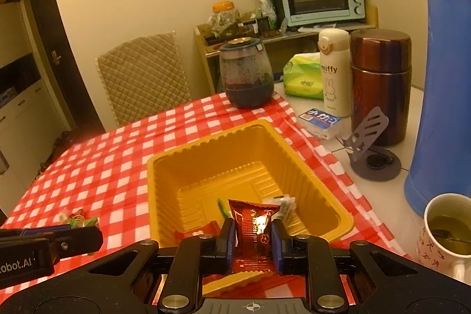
Give the depth of the red snack packet near 253,232 relative to the camera.
A) 50.7 centimetres B) 26.0 centimetres C) 13.4 centimetres
=> C
How do the white bottle near 333,73 and the phone stand near 377,171 compare, which is closer to the camera?
A) the white bottle B) the phone stand
=> B
Compare the depth of the dark jar near 246,76 and the brown flask near 381,83. Which is farther?
A) the brown flask B) the dark jar
=> B
open gripper how much for the dark jar near 246,76?
A) 12.0 centimetres B) 8.2 centimetres
=> A
Distance of the red snack packet near 253,232 relative to the dark jar near 246,76?
A) 104.3 centimetres B) 25.0 centimetres C) 51.1 centimetres D) 212.9 centimetres
=> C
